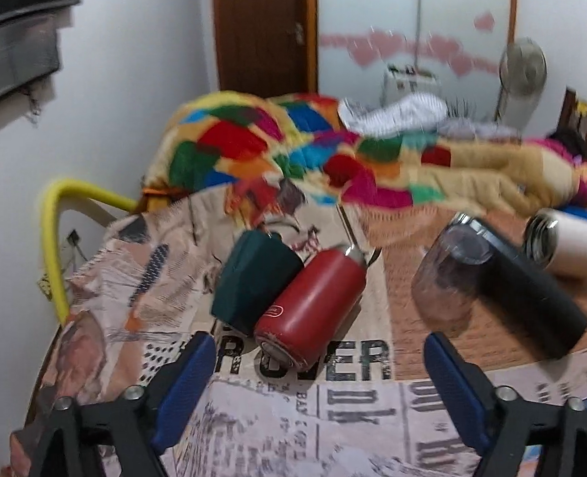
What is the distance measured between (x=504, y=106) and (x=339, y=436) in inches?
84.92

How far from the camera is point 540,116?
1221 mm

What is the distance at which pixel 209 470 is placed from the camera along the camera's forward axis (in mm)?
169

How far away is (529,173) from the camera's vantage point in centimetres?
51.3

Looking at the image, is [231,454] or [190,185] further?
[190,185]

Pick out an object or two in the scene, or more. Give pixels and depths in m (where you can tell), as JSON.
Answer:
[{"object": "white flask", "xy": [571, 248]}, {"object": "red flask", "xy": [314, 303], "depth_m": 0.229}, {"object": "newspaper-covered round table", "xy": [319, 449], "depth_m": 0.180}, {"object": "dark green cup", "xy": [255, 280], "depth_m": 0.247}, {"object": "clear glass cup", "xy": [449, 280]}, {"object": "yellow pipe", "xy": [51, 234]}]

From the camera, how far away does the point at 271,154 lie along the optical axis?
686mm

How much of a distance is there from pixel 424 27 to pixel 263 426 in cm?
229.3

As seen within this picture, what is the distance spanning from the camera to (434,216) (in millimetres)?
481

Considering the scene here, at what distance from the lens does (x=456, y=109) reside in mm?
1758

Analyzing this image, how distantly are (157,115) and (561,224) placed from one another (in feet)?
6.760

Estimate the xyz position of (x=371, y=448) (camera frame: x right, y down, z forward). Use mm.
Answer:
(59, 169, 174)

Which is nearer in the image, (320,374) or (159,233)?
(320,374)

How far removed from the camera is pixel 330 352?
24.7 centimetres

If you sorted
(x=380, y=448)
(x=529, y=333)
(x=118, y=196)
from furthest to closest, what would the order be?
1. (x=118, y=196)
2. (x=529, y=333)
3. (x=380, y=448)

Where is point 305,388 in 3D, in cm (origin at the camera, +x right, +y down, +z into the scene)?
(0.8, 13.1, 22.3)

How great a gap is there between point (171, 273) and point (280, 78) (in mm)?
2458

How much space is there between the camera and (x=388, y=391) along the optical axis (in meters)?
0.209
